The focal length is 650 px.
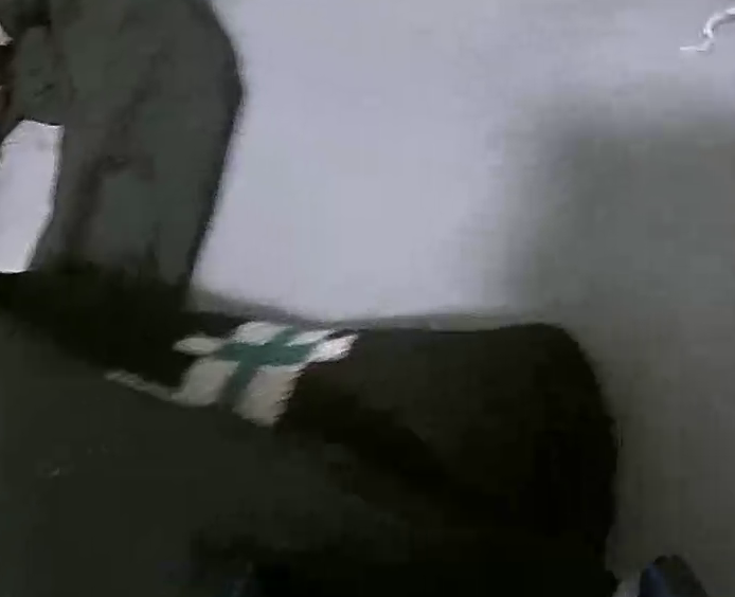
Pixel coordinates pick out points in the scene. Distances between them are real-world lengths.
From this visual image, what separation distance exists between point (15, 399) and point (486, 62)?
0.499 feet

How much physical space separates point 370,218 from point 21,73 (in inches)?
11.00

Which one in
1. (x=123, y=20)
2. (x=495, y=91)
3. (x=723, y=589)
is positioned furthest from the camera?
(x=123, y=20)

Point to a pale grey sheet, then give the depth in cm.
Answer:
[656, 157], 13.7 cm

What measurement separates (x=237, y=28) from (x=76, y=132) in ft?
0.313

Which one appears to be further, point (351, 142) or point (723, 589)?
point (351, 142)

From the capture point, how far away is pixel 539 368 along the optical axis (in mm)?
127

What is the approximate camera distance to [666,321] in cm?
13.0

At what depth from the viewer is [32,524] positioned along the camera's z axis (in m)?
0.134

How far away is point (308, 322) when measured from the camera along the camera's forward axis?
0.186 metres

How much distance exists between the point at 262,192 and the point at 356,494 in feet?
0.398

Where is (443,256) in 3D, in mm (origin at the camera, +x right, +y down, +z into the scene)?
(19, -11, 165)

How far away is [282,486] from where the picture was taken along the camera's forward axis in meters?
0.114

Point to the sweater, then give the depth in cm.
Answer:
(338, 495), 11.1 cm

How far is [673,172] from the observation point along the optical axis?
0.134 metres

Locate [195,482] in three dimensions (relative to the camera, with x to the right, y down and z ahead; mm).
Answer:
(-34, 35, 120)

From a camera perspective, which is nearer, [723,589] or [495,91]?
[723,589]

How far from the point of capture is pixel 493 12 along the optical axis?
0.553ft

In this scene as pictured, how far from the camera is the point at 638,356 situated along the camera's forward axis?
133 millimetres
